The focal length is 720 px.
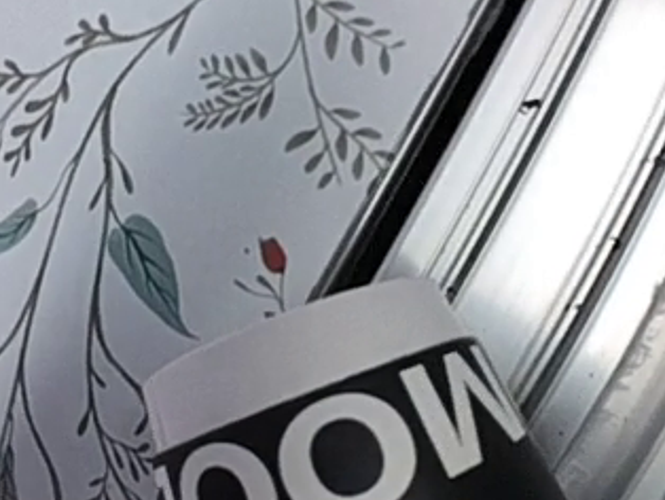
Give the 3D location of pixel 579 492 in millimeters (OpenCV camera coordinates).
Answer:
(58, 58, 158)

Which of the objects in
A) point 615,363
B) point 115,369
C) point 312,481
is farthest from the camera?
point 115,369

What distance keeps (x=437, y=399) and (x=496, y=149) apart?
77mm

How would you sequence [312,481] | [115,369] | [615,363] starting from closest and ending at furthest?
1. [312,481]
2. [615,363]
3. [115,369]

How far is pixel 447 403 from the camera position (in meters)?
0.106

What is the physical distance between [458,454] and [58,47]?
148 mm

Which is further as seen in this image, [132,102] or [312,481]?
[132,102]

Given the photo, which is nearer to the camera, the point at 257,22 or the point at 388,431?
the point at 388,431

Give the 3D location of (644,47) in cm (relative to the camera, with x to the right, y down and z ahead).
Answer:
(7.5, -4.7, 15.7)

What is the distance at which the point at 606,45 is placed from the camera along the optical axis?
0.159 m

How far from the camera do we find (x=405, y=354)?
4.25 inches

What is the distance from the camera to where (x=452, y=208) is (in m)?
0.165

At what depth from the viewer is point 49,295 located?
0.593 ft

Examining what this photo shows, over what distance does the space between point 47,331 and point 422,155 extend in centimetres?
10.7

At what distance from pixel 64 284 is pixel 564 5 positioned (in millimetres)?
144

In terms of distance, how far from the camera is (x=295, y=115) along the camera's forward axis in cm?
17.1

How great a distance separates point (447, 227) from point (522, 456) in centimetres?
6.8

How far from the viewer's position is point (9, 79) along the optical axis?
0.184m

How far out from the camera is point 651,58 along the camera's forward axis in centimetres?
15.7

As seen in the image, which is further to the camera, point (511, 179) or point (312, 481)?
point (511, 179)

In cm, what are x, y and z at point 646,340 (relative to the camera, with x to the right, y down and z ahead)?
(7.3, 2.2, 15.6)

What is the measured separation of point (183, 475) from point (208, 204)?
0.080 m

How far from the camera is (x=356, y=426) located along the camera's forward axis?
10.1cm
